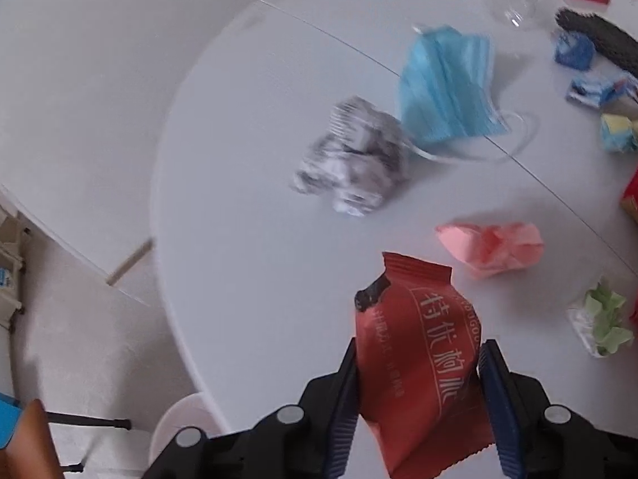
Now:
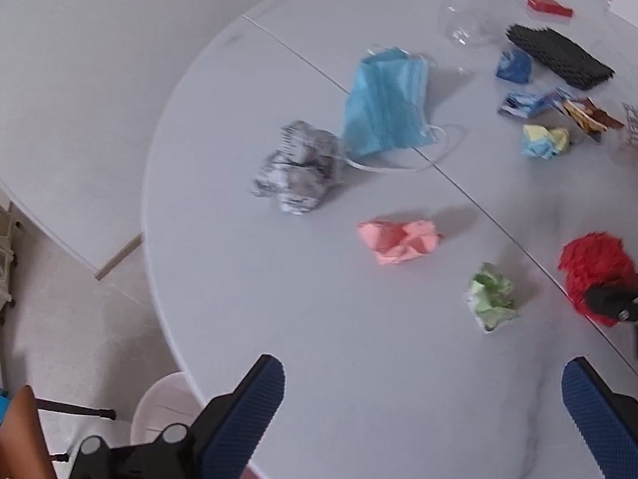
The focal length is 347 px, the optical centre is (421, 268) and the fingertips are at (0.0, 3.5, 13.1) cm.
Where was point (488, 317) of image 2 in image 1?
[609, 339]
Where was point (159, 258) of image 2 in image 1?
[175, 262]
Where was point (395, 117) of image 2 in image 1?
[463, 100]
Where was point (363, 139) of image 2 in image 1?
[429, 124]
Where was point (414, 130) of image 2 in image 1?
[483, 116]
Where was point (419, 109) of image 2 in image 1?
[486, 93]
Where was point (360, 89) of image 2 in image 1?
[419, 67]
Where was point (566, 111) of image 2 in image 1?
out of view
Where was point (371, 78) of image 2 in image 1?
[433, 55]
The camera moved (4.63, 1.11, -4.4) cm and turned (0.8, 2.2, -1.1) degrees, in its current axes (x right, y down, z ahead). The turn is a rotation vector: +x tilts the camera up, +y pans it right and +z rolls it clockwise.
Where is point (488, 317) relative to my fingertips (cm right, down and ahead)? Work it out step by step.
Match in image 1: (609, 339)
Lens distortion: too large to triangulate
Estimated depth ≈ 19.8 cm
Right of the camera = (x − centre x) × depth / focal length = (488 − 421) × 19.8 / 347 = 3.8 cm
Down from the camera = (y − centre y) × depth / focal length = (317 − 268) × 19.8 / 347 = 2.8 cm
Offset = (right, down, depth) − fingertips = (3.8, 2.8, 19.8) − (0.0, 3.5, 13.1) = (3.8, -0.7, 6.7) cm
Between the fingers? no
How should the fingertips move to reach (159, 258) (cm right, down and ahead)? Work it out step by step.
Match in image 1: (175, 262)
Lens distortion: too large to triangulate
Estimated depth ≈ 22.8 cm
Right of the camera ≈ -21.8 cm
Down from the camera ≈ -0.8 cm
Offset = (right, down, depth) − fingertips = (-21.8, -0.8, 22.8) − (0.0, 3.5, 13.1) = (-21.8, -4.3, 9.7) cm
Between the fingers? no
